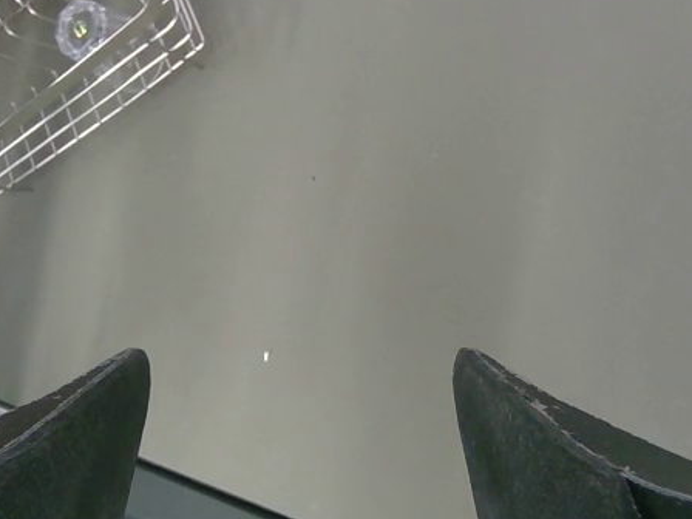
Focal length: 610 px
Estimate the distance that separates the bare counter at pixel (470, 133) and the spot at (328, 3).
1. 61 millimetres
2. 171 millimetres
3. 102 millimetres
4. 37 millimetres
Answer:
2
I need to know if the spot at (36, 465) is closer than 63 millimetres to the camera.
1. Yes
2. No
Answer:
2
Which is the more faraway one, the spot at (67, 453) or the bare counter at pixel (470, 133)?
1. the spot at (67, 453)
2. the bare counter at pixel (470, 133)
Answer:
2
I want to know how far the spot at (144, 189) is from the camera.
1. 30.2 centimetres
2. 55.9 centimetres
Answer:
2
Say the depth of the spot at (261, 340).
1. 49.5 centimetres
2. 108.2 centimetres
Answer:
1
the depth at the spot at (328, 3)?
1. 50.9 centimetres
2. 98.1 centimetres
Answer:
1
